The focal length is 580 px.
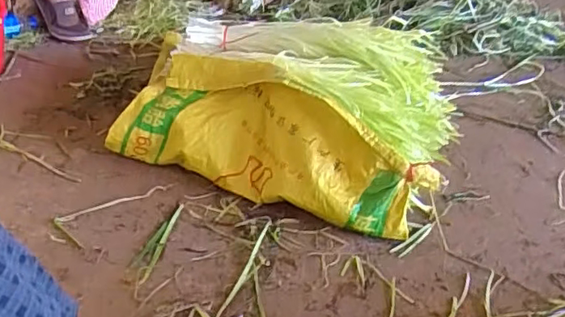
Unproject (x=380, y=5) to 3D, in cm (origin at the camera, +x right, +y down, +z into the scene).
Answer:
(29.7, -46.6, 174.9)

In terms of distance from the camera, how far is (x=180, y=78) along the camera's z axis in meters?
1.105

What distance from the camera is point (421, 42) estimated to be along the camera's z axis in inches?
50.91

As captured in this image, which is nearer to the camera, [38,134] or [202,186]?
[202,186]

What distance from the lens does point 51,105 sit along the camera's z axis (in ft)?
4.270

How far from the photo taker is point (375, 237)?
94.9 centimetres

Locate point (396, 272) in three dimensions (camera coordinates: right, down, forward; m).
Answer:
(0.176, 0.177, 0.889)

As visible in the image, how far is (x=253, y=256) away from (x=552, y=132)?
0.795 m

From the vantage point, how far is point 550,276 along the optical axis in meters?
0.907

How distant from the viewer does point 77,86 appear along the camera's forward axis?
136.2cm

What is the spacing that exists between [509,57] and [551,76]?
131 millimetres

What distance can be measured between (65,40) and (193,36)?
20.62 inches

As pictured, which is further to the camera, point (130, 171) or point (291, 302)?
point (130, 171)

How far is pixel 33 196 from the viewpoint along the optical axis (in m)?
1.010

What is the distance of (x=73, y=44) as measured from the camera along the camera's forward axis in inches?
63.00

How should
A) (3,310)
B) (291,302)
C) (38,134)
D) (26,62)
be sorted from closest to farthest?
(3,310)
(291,302)
(38,134)
(26,62)

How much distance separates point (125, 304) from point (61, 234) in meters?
0.196

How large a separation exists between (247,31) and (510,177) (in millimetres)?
646

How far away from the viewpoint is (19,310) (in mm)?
471

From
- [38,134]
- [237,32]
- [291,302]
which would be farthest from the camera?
[237,32]

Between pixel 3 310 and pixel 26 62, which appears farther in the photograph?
pixel 26 62

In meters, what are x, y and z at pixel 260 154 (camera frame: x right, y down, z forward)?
(-0.039, -0.008, 1.017)

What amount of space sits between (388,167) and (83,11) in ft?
3.895
